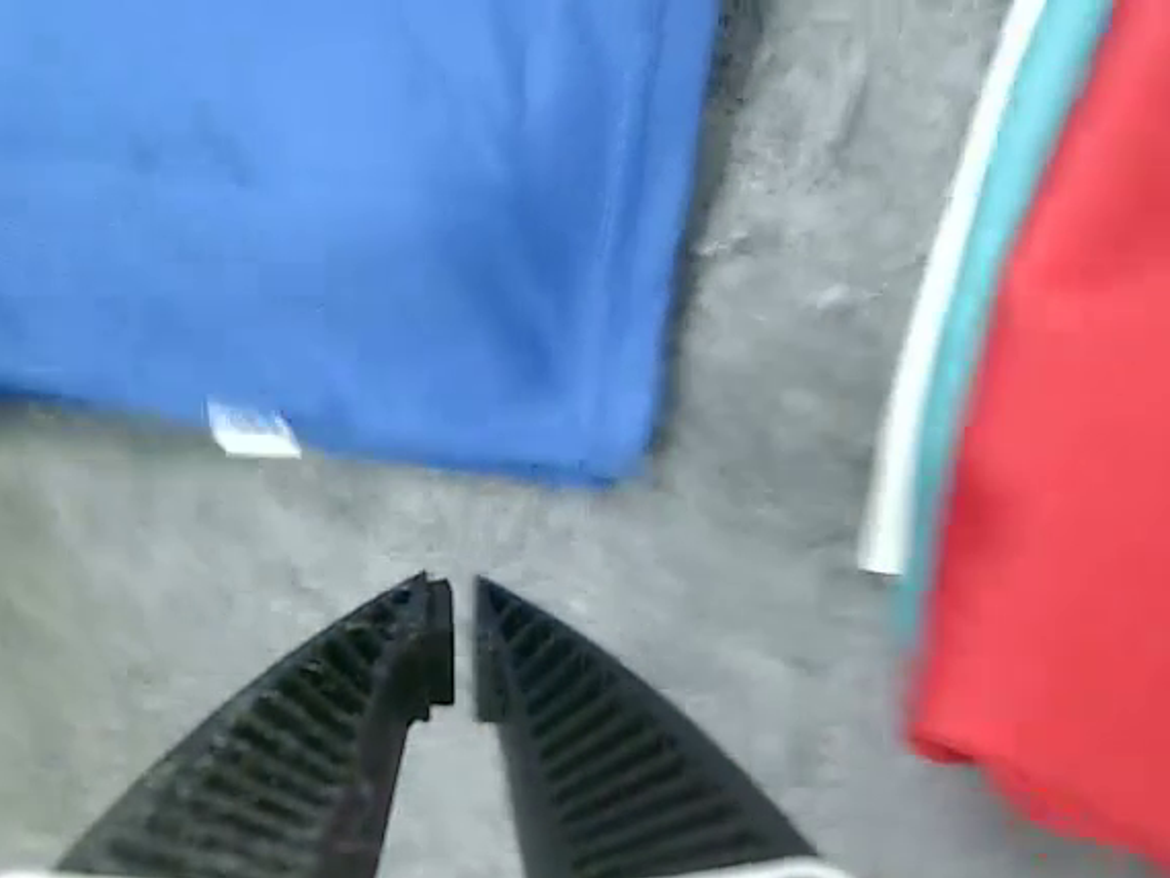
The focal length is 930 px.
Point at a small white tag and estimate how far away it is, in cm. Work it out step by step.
Pixel: (245, 431)
Edges: (210, 426), (298, 444)
Apparent size = √((298 − 210)² + (444 − 426)²) = 90 px
Real size ≈ 1.9 cm
Depth = focal length × real size / apparent size = 930 × 1.9 / 90 = 19.6 cm
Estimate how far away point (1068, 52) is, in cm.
16.9
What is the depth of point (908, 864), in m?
0.20
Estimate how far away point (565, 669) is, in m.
0.12
